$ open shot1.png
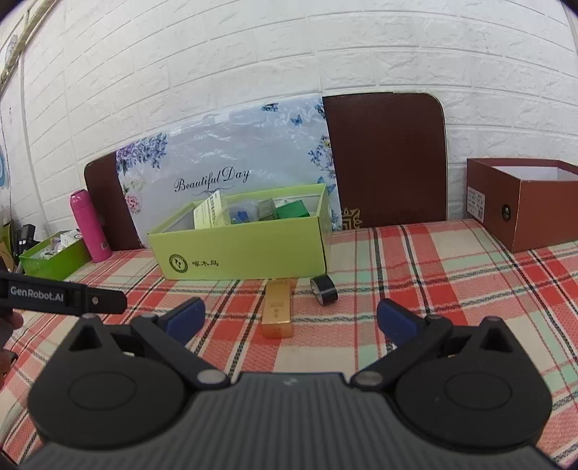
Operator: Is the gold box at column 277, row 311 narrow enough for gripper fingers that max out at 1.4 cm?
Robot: no
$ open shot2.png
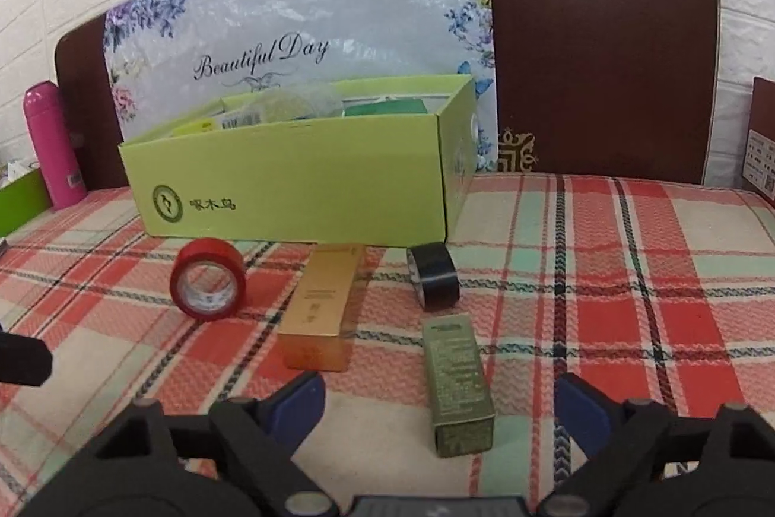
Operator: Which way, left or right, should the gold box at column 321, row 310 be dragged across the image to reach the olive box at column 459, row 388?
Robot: right
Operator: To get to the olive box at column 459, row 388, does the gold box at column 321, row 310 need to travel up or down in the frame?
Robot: down
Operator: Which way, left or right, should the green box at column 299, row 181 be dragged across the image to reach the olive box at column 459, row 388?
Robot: right
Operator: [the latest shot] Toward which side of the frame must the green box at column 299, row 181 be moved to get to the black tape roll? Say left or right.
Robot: right
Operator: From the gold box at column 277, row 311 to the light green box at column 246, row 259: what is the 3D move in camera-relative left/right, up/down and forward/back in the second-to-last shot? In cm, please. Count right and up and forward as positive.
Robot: [-4.8, 4.9, 9.1]
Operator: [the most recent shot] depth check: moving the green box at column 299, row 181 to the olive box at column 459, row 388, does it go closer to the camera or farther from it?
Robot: closer
